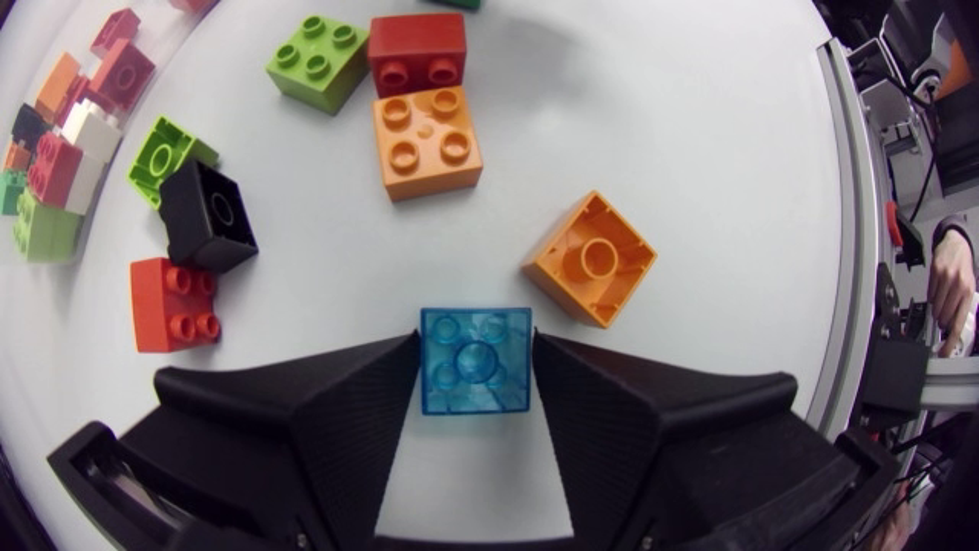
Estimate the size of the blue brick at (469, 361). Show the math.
True size ≈ 3.1 cm
Edge pixels: (422, 361), (530, 361)
Size in pixels = 530 - 422 = 108 px
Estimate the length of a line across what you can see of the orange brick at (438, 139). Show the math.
True size ≈ 3.1 cm
Edge pixels: (378, 151), (475, 133)
Size in pixels = sqrt((475 - 378)^2 + (151 - 133)^2) = 99 px
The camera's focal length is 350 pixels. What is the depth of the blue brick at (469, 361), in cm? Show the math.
Depth = focal length * true size / size in pixels = 350 * 3.1 / 108 = 10.0 cm
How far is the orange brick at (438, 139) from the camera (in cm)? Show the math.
Depth = focal length * true size / size in pixels = 350 * 3.1 / 99 = 11.0 cm
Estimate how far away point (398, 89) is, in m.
0.109
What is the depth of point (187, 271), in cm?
8.7
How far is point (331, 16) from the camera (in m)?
0.127
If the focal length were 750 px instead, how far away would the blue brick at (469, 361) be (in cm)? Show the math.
Depth = focal length * true size / size in pixels = 750 * 3.1 / 108 = 21.5 cm
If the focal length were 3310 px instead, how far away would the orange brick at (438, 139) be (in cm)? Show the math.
Depth = focal length * true size / size in pixels = 3310 * 3.1 / 99 = 103.6 cm
